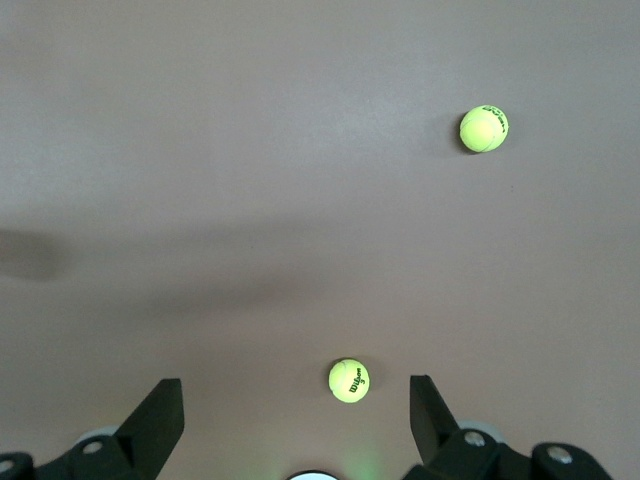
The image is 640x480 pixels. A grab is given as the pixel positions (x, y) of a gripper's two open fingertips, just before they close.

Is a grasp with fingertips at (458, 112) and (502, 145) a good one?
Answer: Yes

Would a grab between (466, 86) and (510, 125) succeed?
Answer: No

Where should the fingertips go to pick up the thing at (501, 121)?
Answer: [[477, 100], [483, 158]]

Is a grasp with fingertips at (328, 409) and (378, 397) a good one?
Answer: No

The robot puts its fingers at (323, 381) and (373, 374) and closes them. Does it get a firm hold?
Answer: Yes

